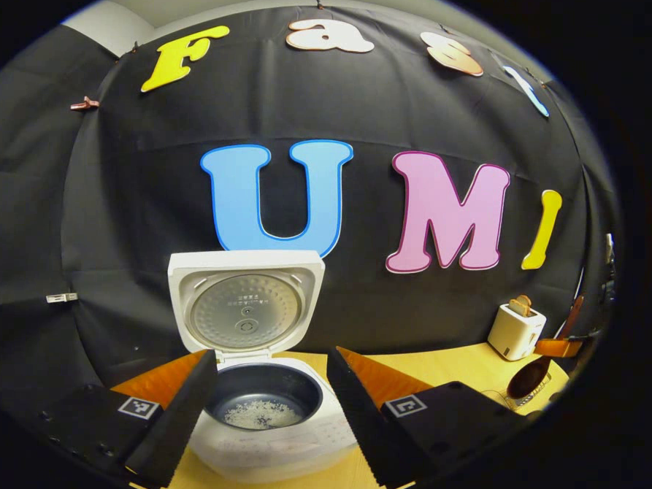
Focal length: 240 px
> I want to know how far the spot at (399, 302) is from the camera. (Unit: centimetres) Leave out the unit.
56.7
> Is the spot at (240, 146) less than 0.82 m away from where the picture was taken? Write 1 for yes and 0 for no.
1
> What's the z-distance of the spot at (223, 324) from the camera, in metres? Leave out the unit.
0.349
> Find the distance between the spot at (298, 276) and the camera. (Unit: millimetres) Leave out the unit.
370
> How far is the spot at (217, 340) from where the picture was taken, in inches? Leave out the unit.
14.1
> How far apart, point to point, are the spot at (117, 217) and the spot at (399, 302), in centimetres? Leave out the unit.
83.1
